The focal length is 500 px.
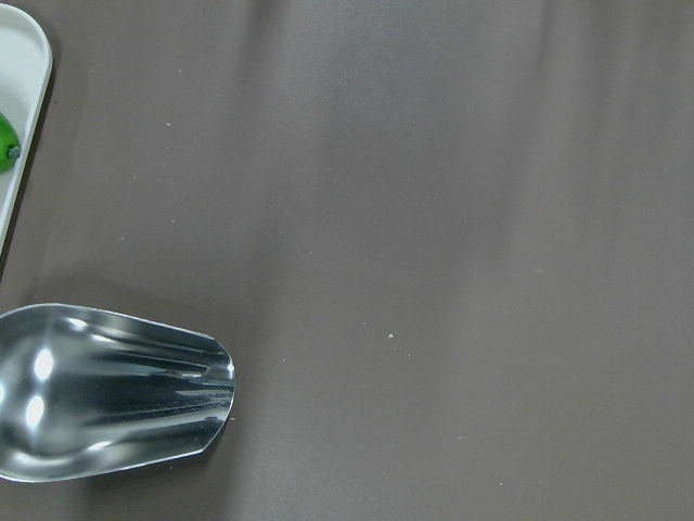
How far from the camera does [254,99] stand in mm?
339

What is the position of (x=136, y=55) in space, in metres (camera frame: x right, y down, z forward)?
(-0.142, -0.136, 0.335)

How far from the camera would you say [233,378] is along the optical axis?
0.325 m

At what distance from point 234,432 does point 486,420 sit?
16.6 cm

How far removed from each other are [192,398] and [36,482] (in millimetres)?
109

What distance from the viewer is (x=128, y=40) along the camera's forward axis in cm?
33.5

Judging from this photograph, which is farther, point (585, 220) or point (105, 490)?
point (585, 220)

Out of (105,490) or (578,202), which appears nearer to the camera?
(105,490)

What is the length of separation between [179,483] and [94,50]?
0.289 m

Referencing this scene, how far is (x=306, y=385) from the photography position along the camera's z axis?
328 mm

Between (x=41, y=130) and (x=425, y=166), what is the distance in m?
0.255

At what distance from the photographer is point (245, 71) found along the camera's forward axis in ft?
1.113

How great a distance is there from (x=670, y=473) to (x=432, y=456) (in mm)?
166

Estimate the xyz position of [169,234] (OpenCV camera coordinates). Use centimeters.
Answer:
(-11.7, -1.6, 32.9)

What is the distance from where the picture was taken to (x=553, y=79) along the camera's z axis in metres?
0.354

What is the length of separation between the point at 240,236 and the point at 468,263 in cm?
15.5

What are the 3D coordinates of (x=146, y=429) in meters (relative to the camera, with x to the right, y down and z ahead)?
(-0.124, 0.105, 0.310)

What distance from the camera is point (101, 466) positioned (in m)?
0.299

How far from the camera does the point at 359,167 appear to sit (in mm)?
340

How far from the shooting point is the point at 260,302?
0.330 m
